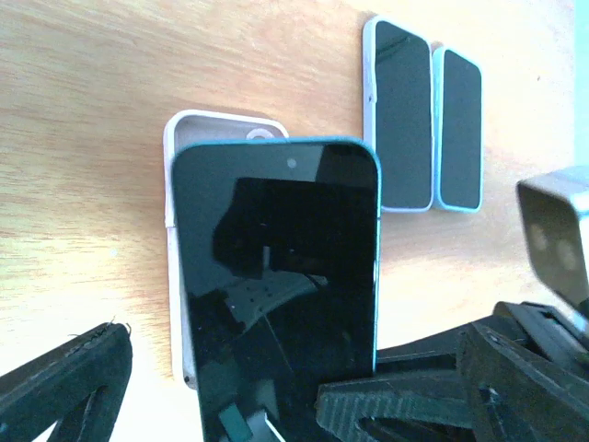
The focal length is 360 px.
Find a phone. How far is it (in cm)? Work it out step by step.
Position in the image: (279, 215)
Opposite edges: (185, 291), (376, 288)
Span in the image = sqrt((376 - 185)^2 + (291 - 288)^2) = 191 px
Actual span: about 6.7 cm
Depth = focal length * actual span / span in the image = 360 * 6.7 / 191 = 12.6 cm
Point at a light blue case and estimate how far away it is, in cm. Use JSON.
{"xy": [440, 52], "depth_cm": 32.3}
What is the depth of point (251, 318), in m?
0.130
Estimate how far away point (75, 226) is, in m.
0.166
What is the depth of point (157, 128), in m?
0.188
